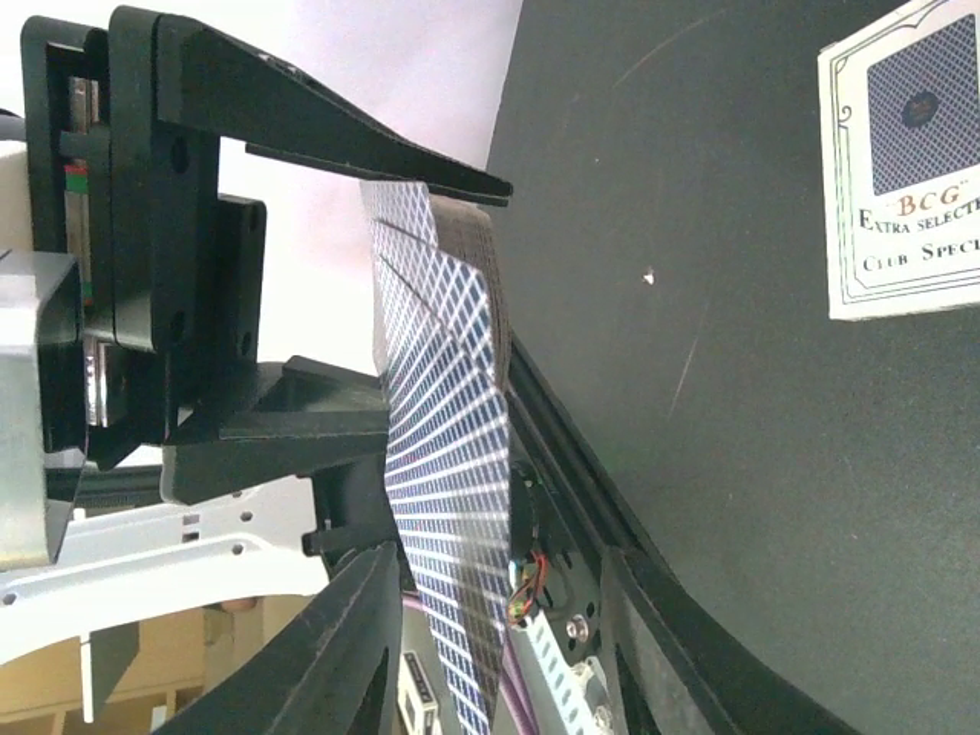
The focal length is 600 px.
Tell me the sideways distance I'd have to cover to line up with the small white box @ (899, 88). (in cm) Answer: 11.6 right
Forward distance along the approach axis, fingertips to the small white box @ (899, 88)? (in cm) Answer: 12.2
